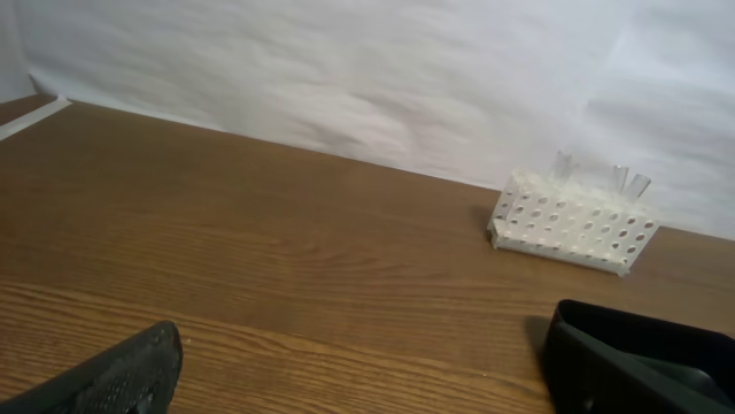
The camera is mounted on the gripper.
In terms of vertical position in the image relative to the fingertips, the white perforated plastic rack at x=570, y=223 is further up.
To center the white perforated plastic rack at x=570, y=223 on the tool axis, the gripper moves 23.7 cm right and 14.7 cm down.
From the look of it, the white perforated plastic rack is 45.5 cm from the camera.
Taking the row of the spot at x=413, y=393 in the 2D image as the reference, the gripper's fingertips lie above it.
